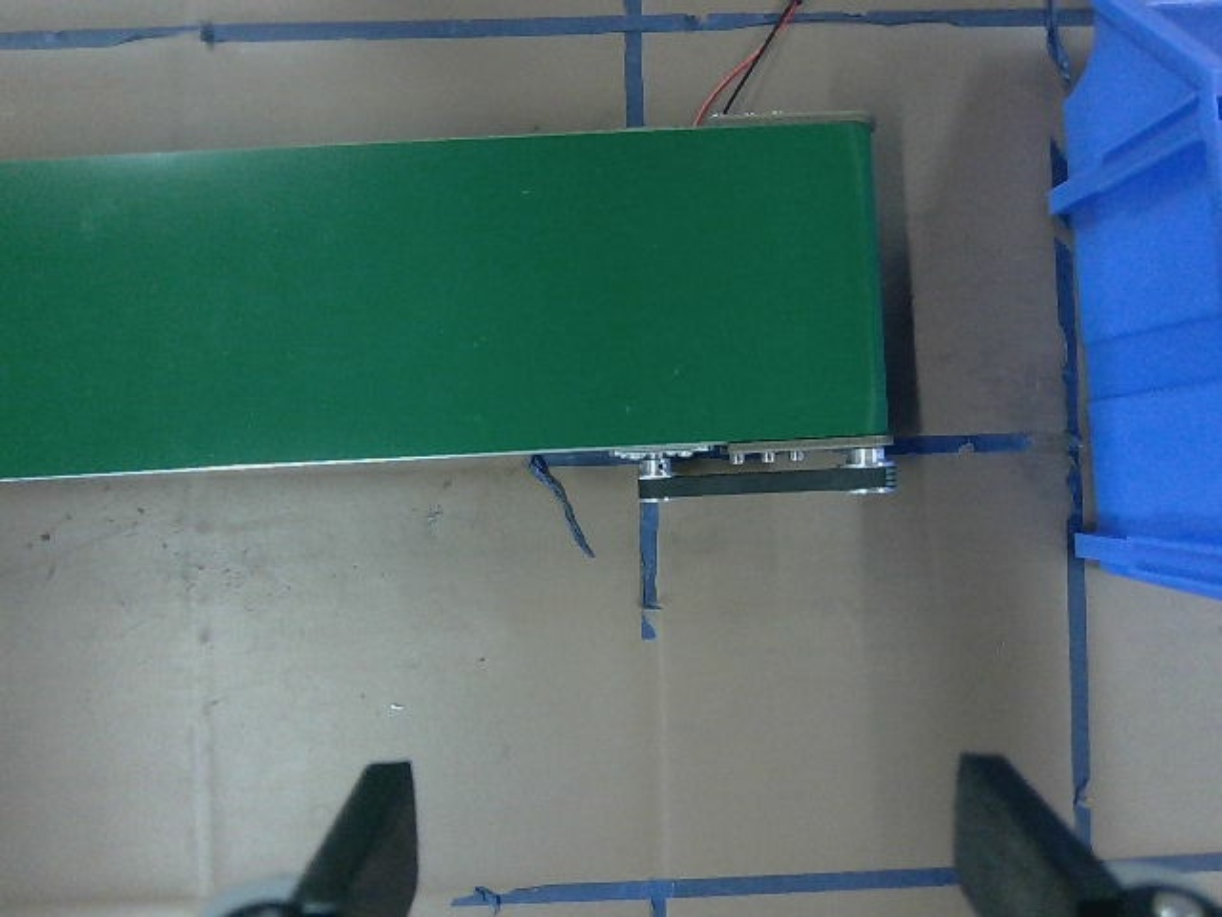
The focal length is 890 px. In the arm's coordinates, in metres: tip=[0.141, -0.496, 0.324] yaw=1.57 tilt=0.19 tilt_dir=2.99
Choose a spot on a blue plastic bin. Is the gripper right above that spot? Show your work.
Blue plastic bin: at (1138, 199)
Where the gripper would land: (625, 607)
Error right in the image ≈ 0.249 m
Error up in the image ≈ 0.194 m
Image right, in the arm's axes = (cos(yaw), sin(yaw)) = (cos(1.57), sin(1.57)) = (0.001, 1.000)
Image up, in the arm's axes = (-sin(yaw), cos(yaw)) = (-1.000, 0.001)
Move = error right × image right + error up × image up = 0.249 × (0.001, 1.000) + 0.194 × (-1.000, 0.001) = (-0.194, 0.249) m
Target = tip + move = (0.141, -0.496) + (-0.194, 0.249) = (-0.053, -0.247) m
Length of the move = √((-0.194)² + 0.249²) = 0.316 m
Lined up (within 0.02 m)? 0.316 ≥ 0.02, so no
